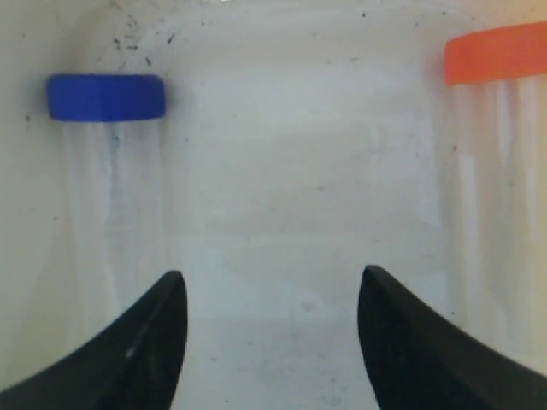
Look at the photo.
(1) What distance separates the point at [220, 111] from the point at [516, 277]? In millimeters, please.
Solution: 117 millimeters
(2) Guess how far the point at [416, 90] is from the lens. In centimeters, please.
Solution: 14.1 centimeters
